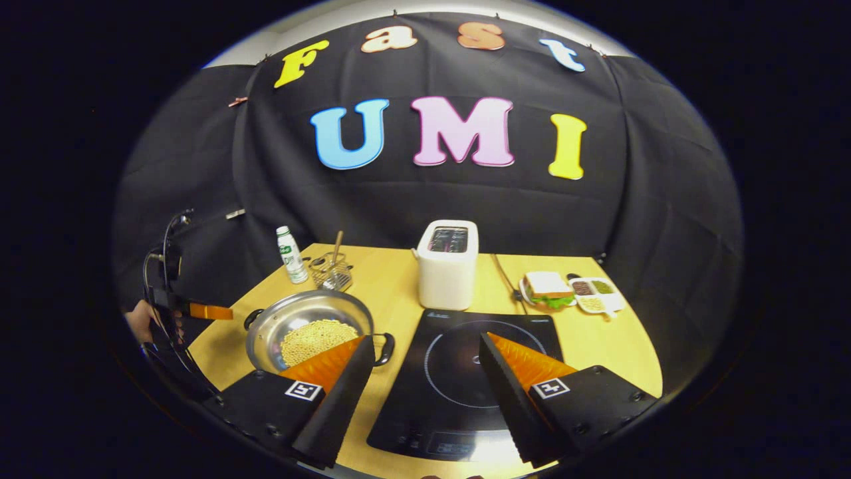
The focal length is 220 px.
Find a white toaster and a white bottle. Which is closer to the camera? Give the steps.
White toaster: pixel (447, 250), depth ≈ 44.9 cm
White bottle: pixel (290, 255), depth ≈ 53.2 cm
Depths: 44.9 < 53.2
Closer: white toaster
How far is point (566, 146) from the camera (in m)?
0.642
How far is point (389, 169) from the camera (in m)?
0.767
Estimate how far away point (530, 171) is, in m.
0.714
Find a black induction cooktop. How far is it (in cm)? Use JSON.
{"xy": [439, 401], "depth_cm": 23.1}
